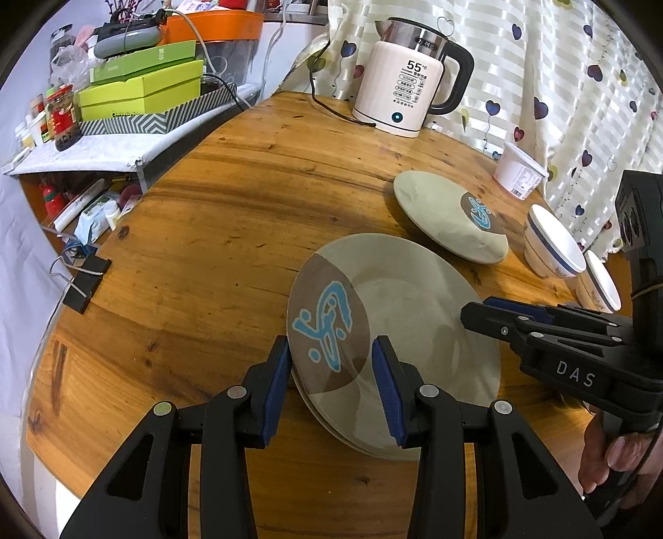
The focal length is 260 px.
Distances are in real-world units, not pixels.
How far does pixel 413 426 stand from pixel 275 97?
598 millimetres

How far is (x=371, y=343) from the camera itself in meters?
0.14

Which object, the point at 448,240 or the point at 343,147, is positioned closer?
the point at 448,240

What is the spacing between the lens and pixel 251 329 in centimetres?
14.7

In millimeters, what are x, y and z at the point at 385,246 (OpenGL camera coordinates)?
(41, 23, -182)

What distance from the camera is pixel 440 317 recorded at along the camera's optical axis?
0.17 meters

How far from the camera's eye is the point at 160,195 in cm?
19.9

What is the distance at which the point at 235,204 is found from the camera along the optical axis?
0.21 m

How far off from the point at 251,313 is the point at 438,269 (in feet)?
0.46

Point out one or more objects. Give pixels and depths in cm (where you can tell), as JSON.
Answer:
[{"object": "binder clip", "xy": [83, 286]}, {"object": "white electric kettle", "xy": [406, 79], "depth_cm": 32.7}]

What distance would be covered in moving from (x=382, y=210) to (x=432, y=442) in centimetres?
22.3

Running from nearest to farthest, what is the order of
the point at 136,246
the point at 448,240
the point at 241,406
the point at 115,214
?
the point at 241,406, the point at 136,246, the point at 448,240, the point at 115,214

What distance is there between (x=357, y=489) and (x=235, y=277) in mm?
153

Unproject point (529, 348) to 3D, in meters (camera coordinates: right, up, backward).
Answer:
(0.092, -0.032, -0.087)

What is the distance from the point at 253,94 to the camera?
505 mm

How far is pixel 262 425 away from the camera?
65mm

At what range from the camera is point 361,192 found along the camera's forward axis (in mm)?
257

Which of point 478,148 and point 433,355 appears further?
point 478,148
